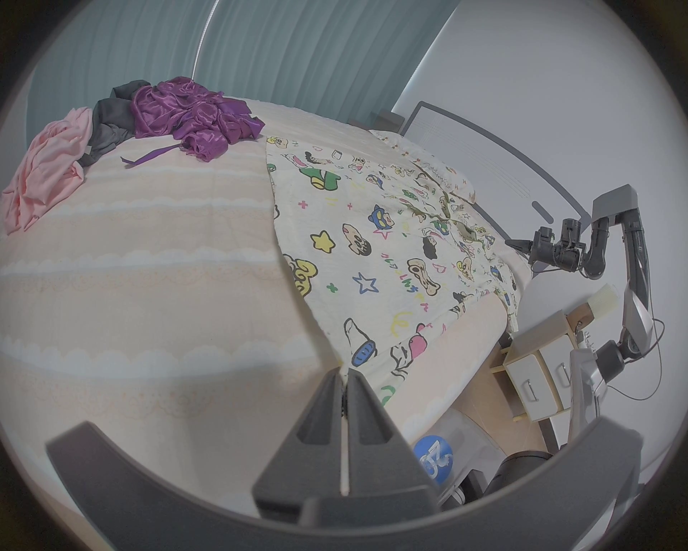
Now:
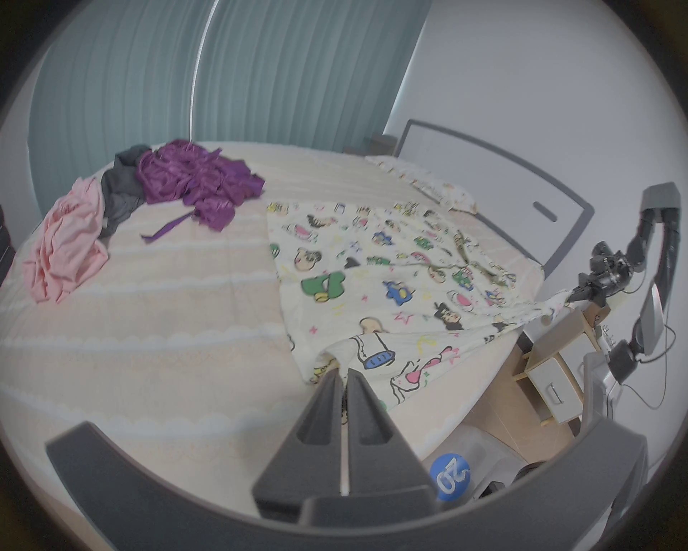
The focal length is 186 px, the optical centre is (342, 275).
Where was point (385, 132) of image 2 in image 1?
[393, 110]
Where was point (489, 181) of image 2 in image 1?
[491, 174]
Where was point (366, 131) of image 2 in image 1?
[373, 107]
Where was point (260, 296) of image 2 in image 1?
[242, 221]
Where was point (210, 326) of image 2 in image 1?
[176, 245]
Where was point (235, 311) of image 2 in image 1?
[209, 232]
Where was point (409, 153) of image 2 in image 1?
[415, 134]
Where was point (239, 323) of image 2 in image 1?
[212, 245]
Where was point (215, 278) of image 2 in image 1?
[193, 200]
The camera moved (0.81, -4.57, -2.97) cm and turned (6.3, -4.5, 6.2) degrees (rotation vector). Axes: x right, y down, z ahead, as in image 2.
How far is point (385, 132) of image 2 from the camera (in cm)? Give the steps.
Same point in image 1: (393, 110)
Lens distortion: too large to triangulate
Depth by eye: about 153.3 cm
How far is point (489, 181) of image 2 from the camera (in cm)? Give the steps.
Same point in image 1: (491, 174)
Lens distortion: too large to triangulate
Depth by eye: about 87.0 cm
